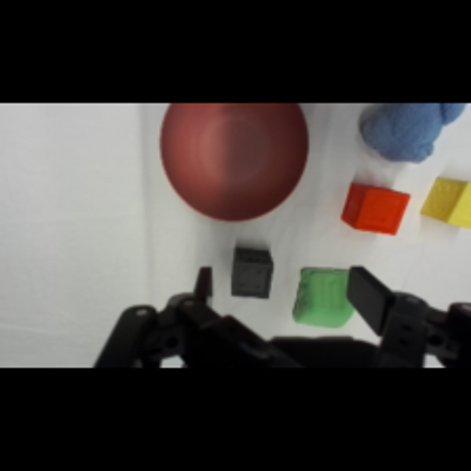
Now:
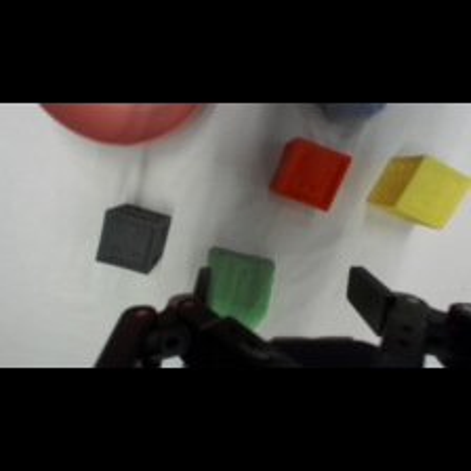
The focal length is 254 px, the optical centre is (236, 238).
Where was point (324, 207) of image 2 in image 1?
[393, 232]
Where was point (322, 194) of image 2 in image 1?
[390, 223]
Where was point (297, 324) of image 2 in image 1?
hidden
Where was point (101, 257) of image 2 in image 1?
[234, 293]
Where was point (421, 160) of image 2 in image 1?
[465, 185]
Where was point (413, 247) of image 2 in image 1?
[462, 240]
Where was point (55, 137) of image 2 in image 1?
[181, 212]
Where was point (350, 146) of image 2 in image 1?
[402, 175]
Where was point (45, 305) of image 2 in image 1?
hidden
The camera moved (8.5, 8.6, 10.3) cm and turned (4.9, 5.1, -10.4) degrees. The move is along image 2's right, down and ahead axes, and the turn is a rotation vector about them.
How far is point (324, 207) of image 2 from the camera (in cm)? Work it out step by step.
In image 1: (393, 232)
Lens distortion: small
With the camera's turn undone = (393, 232) rotated by (-4.9, -5.1, 10.4) degrees = (361, 279)
Shift in y = 279 − 207 = 72 px
Pixels from centre = 279 − 238 = 41 px
Depth = (focal length × move down − pixels from centre × move ahead) / shift = (254 × 8.6 − 41 × 10.3) / 72 = (2184.4 − 422.3) / 72 = 1762.1 / 72 = 24.5 cm
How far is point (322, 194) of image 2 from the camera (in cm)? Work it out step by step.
In image 1: (390, 223)
Lens distortion: small
With the camera's turn undone = (390, 223) rotated by (-4.9, -5.1, 10.4) degrees = (359, 270)
Shift in y = 270 − 194 = 76 px
Pixels from centre = 270 − 238 = 32 px
Depth = (focal length × move down − pixels from centre × move ahead) / shift = (254 × 8.6 − 32 × 10.3) / 76 = (2184.4 − 329.6) / 76 = 1854.8 / 76 = 24.4 cm
